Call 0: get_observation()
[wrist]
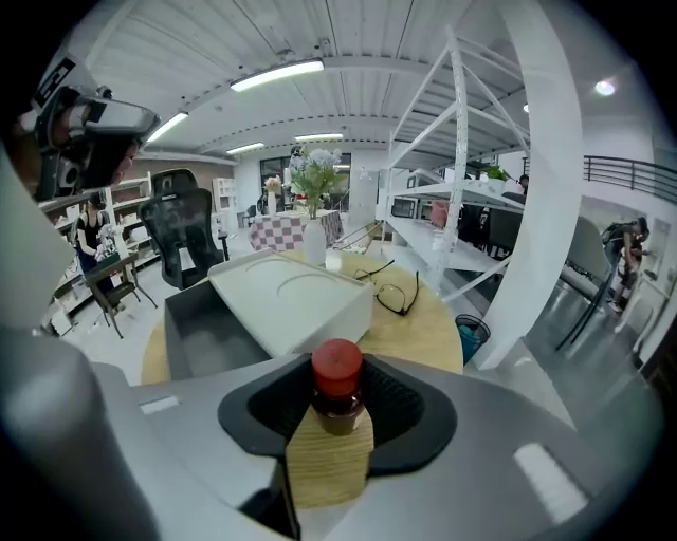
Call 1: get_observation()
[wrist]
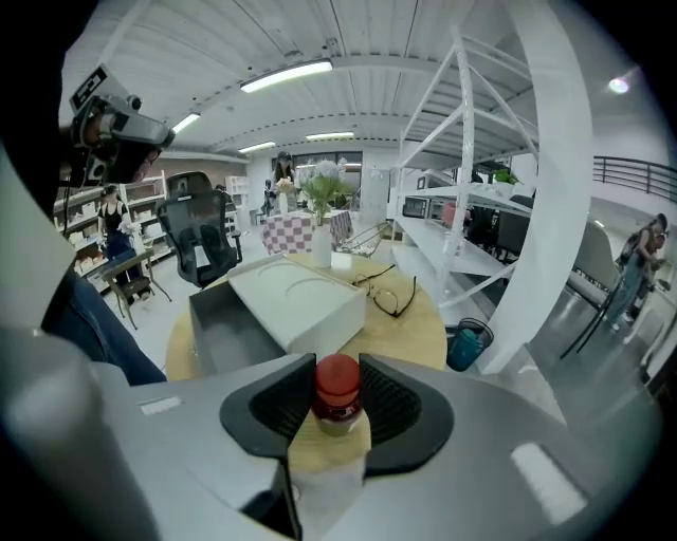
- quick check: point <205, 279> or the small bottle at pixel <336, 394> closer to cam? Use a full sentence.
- Comparing how far point <205, 279> and the small bottle at pixel <336, 394> are from the camera, the nearer is the small bottle at pixel <336, 394>.
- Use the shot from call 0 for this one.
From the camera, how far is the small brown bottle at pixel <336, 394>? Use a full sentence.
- Looking through the camera, the small brown bottle at pixel <336, 394> is about 3.3 inches away.
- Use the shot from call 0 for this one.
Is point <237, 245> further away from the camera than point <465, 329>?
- Yes.
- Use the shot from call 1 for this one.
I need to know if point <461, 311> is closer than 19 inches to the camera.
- No.
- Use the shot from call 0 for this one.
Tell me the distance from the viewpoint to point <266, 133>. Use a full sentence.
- Point <266, 133> lies at roughly 122.1 inches from the camera.
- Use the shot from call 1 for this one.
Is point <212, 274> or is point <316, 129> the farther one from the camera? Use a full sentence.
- Of the two, point <212, 274> and point <316, 129>, the farther is point <316, 129>.
